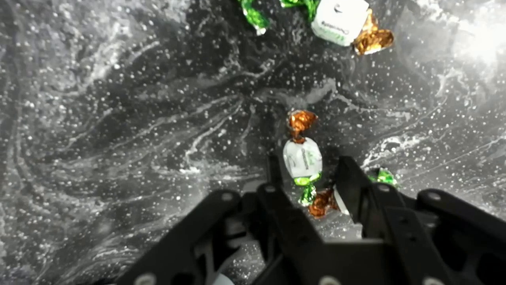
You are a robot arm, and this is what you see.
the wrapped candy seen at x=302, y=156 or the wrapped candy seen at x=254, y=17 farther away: the wrapped candy seen at x=302, y=156
